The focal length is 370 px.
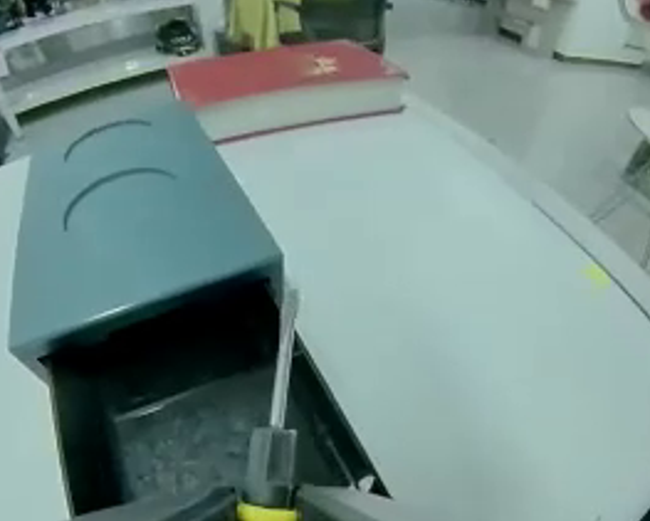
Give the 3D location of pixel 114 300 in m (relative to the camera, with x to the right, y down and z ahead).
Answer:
(-0.105, 0.019, 0.168)

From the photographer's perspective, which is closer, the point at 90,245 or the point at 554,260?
the point at 90,245

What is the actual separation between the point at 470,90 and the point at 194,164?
287.7cm

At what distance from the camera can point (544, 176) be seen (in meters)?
1.965

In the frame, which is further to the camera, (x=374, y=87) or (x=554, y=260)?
(x=374, y=87)

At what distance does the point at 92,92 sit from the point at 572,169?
3.465 meters

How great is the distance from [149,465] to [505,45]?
14.530 ft

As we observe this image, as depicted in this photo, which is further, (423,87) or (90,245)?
(423,87)

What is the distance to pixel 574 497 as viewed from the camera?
184 millimetres

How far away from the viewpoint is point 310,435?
19.7 centimetres

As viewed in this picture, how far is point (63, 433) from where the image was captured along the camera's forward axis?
136mm

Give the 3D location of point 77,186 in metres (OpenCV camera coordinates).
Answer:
(-0.178, -0.059, 0.236)

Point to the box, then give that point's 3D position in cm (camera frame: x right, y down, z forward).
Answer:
[144,240], at (-10.3, -1.3, 19.9)

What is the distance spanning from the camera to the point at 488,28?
3.755 meters

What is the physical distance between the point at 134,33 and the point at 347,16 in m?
2.532

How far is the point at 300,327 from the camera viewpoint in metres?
0.254

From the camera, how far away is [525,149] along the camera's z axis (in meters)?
2.129

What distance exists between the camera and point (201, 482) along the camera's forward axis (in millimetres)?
169
